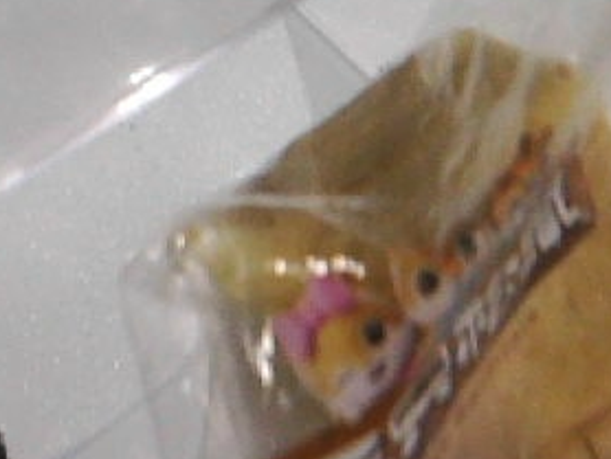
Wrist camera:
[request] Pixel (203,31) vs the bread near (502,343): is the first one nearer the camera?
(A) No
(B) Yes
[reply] (A)
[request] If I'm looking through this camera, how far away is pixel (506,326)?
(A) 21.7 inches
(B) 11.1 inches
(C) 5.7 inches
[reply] (C)
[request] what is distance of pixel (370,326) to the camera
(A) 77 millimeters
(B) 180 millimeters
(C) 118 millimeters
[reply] (C)
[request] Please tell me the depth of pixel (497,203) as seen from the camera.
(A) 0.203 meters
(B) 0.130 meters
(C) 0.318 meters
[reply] (B)
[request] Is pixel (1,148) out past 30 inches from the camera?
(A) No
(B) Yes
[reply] (A)
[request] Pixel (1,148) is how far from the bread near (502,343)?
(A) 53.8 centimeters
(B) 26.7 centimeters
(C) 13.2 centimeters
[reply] (B)
